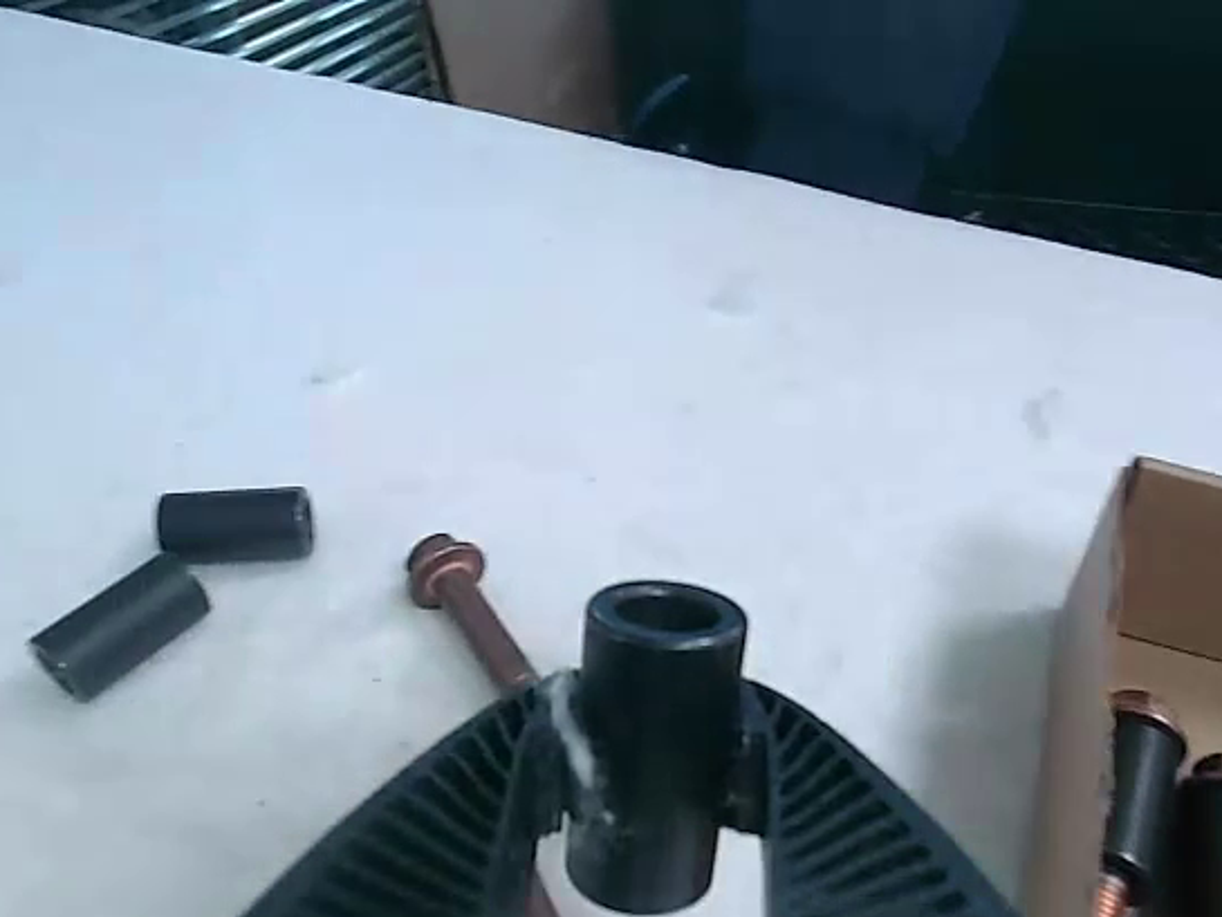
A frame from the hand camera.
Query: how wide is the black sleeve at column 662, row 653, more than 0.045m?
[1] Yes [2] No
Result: 2
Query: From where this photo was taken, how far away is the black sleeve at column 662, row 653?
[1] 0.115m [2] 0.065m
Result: 1
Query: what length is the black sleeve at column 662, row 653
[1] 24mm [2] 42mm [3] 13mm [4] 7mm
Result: 2
